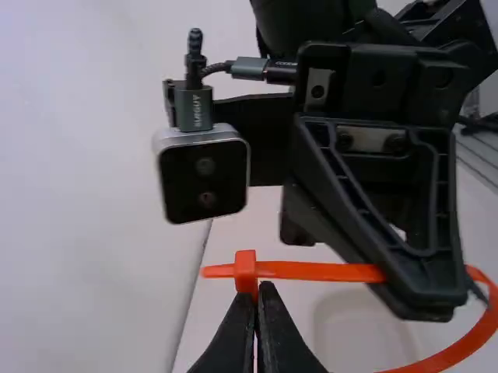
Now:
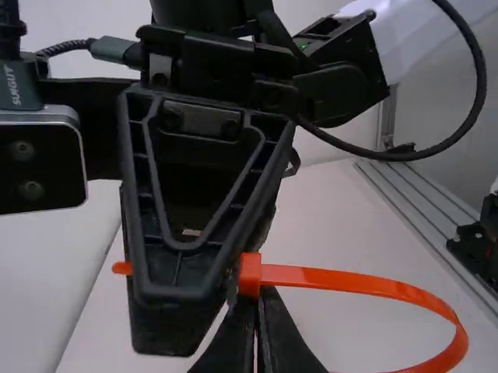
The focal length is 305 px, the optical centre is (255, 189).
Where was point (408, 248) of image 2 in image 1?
out of view
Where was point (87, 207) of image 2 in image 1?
hidden
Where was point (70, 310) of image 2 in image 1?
[184, 294]
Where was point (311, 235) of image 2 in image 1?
hidden
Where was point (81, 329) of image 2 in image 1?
[194, 309]
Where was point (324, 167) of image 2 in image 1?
hidden
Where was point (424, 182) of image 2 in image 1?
out of view
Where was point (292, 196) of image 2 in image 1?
hidden
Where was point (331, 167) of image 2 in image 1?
hidden
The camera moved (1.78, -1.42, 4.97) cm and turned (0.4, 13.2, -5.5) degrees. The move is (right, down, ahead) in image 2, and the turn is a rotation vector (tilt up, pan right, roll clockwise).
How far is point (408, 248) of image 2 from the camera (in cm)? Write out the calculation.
In image 1: out of view, so can't triangulate
Depth ≈ 58.9 cm
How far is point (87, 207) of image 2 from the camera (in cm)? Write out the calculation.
In image 1: hidden, so can't triangulate
Depth ≈ 69.6 cm
